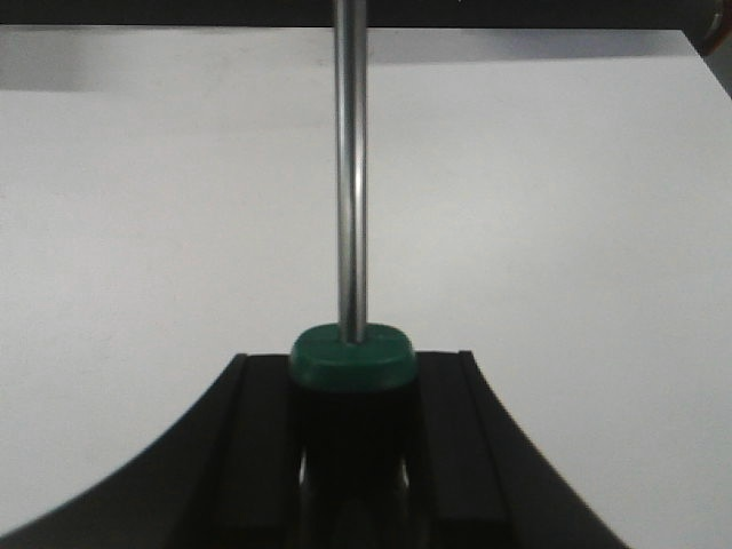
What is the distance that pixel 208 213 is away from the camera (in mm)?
540

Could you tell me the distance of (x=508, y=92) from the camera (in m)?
0.71

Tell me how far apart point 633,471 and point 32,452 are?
47.5cm

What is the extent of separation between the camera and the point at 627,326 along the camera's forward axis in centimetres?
55.9

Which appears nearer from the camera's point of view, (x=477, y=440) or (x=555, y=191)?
(x=477, y=440)

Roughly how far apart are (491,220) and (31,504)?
0.47 meters

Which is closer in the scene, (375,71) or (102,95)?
(102,95)

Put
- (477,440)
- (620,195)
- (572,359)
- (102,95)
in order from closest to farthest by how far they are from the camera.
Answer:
(477,440)
(572,359)
(102,95)
(620,195)

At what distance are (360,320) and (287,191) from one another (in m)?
0.48

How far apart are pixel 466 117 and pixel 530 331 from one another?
0.901 ft

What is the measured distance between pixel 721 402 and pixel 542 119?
362 mm

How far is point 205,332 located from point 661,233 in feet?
1.64

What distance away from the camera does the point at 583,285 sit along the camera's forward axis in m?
0.58

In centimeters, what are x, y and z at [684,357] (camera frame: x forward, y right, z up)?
(55.2, 32.0, -10.5)

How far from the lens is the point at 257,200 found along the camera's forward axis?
0.56 m

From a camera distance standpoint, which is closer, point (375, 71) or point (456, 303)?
point (456, 303)

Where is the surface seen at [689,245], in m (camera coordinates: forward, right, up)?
(0.632, 0.372, 0.004)

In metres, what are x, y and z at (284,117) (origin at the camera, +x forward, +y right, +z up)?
(0.623, -0.076, 0.145)

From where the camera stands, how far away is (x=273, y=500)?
0.07m

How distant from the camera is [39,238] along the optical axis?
0.49 metres

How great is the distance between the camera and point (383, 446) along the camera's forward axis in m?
0.10

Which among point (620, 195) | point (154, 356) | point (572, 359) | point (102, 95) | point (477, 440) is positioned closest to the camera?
point (477, 440)

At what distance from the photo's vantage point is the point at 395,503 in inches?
3.85
